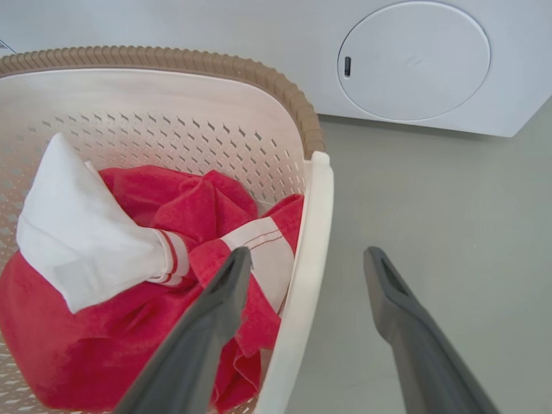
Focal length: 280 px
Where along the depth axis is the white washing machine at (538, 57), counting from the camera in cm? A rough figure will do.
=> 20 centimeters.
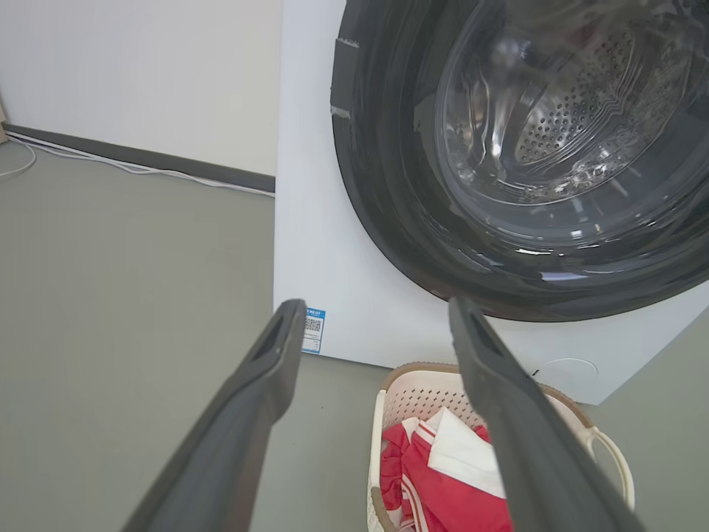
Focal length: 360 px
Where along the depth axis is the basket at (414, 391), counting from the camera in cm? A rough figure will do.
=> 51 centimeters.
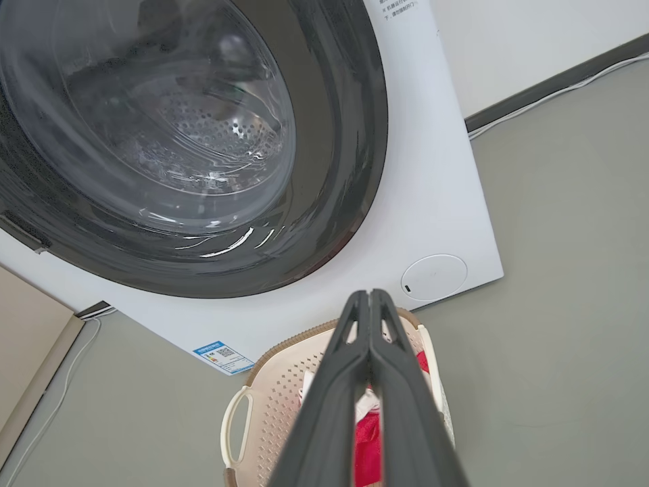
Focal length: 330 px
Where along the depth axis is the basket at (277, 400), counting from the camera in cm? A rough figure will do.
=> 56 centimeters.
